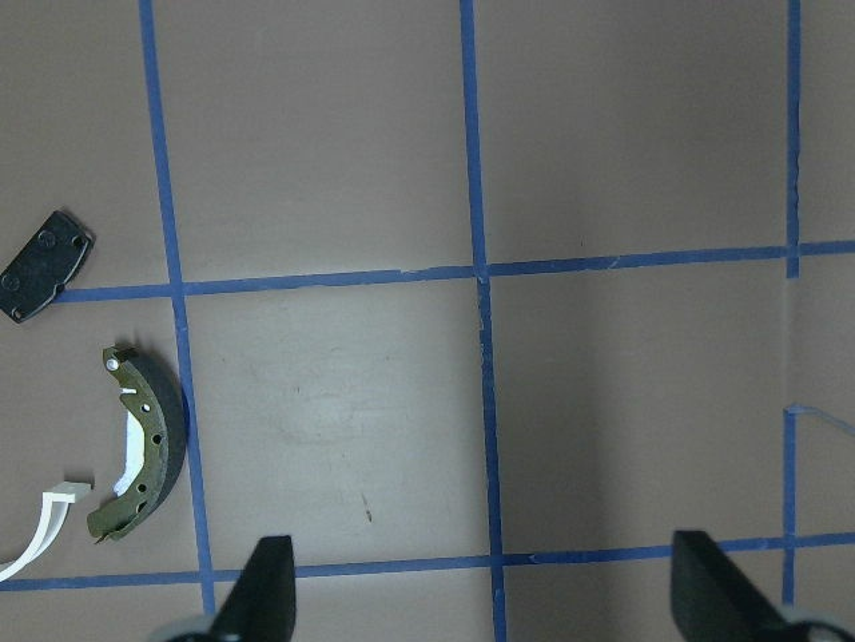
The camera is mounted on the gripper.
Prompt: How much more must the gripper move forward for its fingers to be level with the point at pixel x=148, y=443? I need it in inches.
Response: 12.2in

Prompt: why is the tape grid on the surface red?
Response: it isn't red, the tape is blue.

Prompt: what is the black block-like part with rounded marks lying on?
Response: it's lying on the grey surface, over the end of a blue tape line.

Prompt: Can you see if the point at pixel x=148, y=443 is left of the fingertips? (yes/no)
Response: yes

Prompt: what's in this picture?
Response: a grey surface marked into a grid with blue tape, with a curved dark part, a black block-like part and a white strap-like piece on the left, and two dark gripper fingers at the bottom edge.

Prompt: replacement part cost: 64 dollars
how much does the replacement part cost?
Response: it costs 64 dollars.

